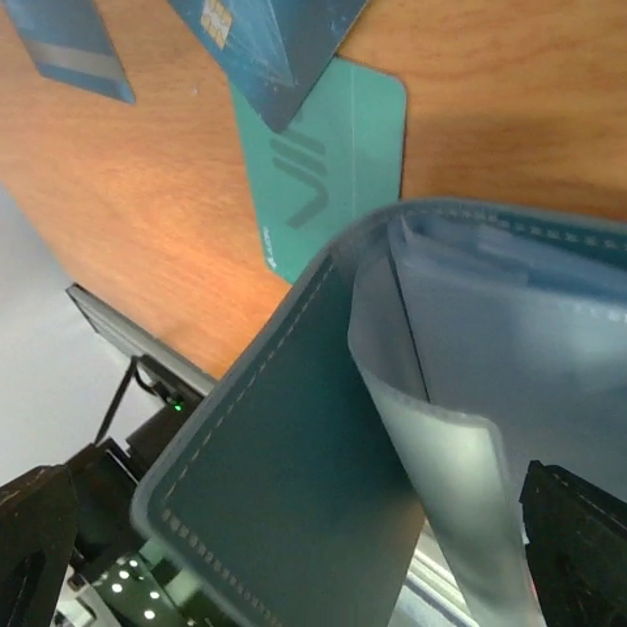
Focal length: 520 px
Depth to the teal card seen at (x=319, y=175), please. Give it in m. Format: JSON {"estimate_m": 0.127}
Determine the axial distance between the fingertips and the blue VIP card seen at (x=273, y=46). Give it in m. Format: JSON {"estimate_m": 0.051}
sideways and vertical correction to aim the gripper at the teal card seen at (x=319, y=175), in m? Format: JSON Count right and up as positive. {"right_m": 0.005, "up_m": 0.046}
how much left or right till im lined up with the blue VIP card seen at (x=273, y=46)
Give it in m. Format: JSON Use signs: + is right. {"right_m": -0.005}
